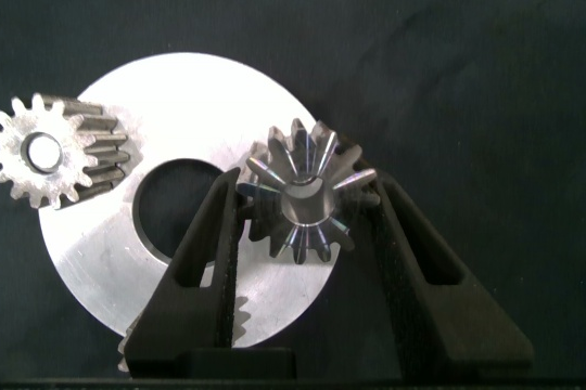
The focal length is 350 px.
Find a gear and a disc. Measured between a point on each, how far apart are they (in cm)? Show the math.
Gear: pixel (58, 155), depth: about 12.8 cm
Disc: pixel (196, 106), depth: about 14.8 cm
Difference across the image: about 5.2 cm
Depth difference = 14.8 - 12.8 = 2.0 cm
Distance = sqrt(difference across the image^2 + depth difference^2) = sqrt(5.2^2 + 2.0^2) = 5.6 cm
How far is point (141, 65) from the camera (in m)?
0.147
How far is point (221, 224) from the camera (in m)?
0.098
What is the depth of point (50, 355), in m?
0.180
